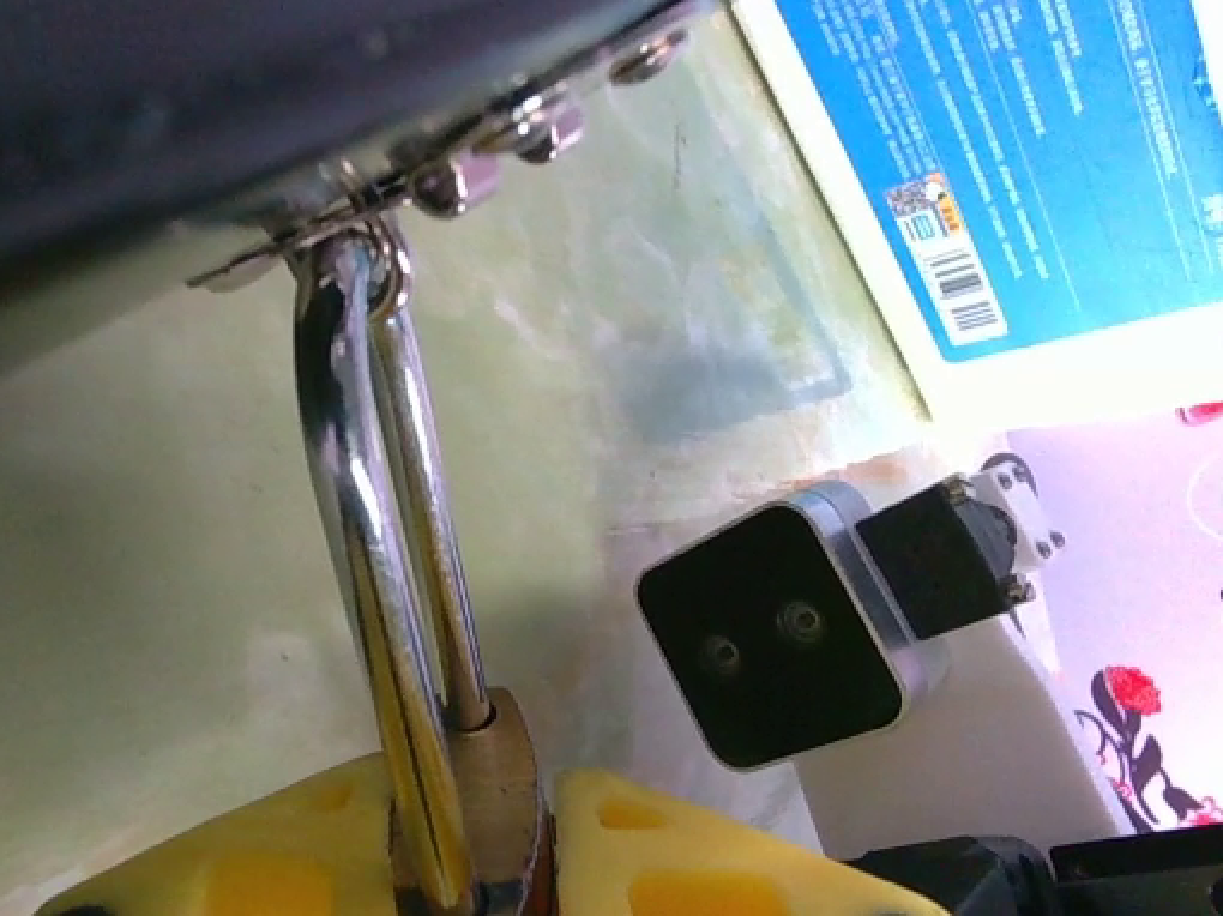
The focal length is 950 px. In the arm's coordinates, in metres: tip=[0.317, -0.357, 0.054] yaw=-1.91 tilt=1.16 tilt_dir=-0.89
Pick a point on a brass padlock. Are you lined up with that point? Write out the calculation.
Brass padlock: pixel (523, 809)
Spot straight below the gripper: (246, 767)
Gap right in the picture ≈ -0.010 m (measured parallel to the ground, though from here the point appears right of the landing spot)
Gap up in the picture ≈ -0.006 m
Picture right, in the arm's axes = (cos(yaw), sin(yaw)) = (cos(-1.91), sin(-1.91)) = (-0.333, -0.943)
Picture up, in the arm's axes = (-sin(yaw), cos(yaw)) = (0.943, -0.333)
Move = gap right × picture right + gap up × picture up = -0.010 × (-0.333, -0.943) + (-0.006) × (0.943, -0.333) = (-0.002, 0.011) m
Goal = tip + move = (0.317, -0.357) + (-0.002, 0.011) = (0.315, -0.346) m
Distance to move = √((-0.002)² + 0.011²) = 0.011 m
Lined up (within 0.02 m)? 0.011 < 0.02, so yes
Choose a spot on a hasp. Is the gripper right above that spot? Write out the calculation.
Hasp: pixel (341, 245)
Spot straight below the gripper: (246, 767)
Gap right in the picture ≈ -0.042 m (measured parallel to the ground, though from here the point appears right of the landing spot)
Gap up in the picture ≈ 0.029 m
Picture right, in the arm's axes = (cos(yaw), sin(yaw)) = (cos(-1.91), sin(-1.91)) = (-0.333, -0.943)
Picture up, in the arm's axes = (-sin(yaw), cos(yaw)) = (0.943, -0.333)
Move = gap right × picture right + gap up × picture up = -0.042 × (-0.333, -0.943) + 0.029 × (0.943, -0.333) = (0.041, 0.030) m
Goal = tip + move = (0.317, -0.357) + (0.041, 0.030) = (0.358, -0.327) m
Distance to move = √(0.041² + 0.030²) = 0.051 m
Lined up (within 0.02 m)? 0.051 ≥ 0.02, so no
